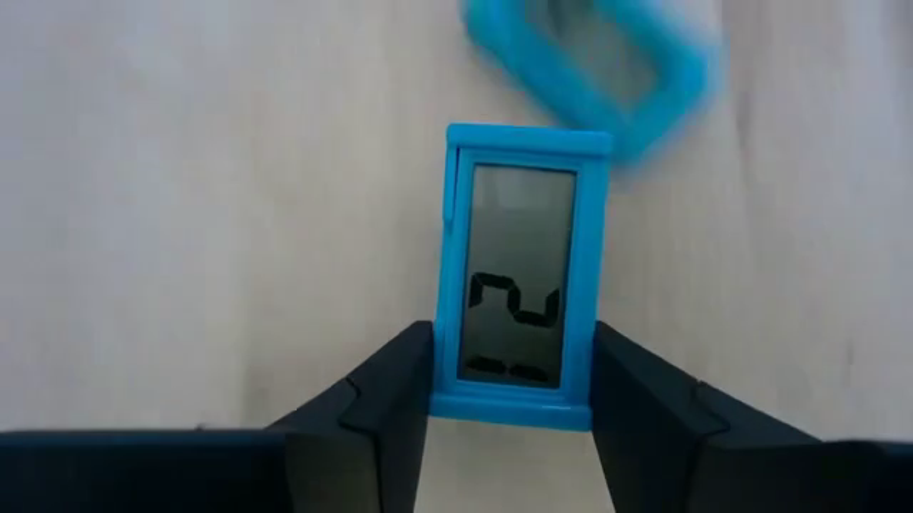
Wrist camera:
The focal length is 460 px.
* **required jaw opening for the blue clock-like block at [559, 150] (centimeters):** 3.2
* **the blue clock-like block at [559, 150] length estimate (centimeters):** 6.0
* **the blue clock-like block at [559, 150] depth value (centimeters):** 9.3
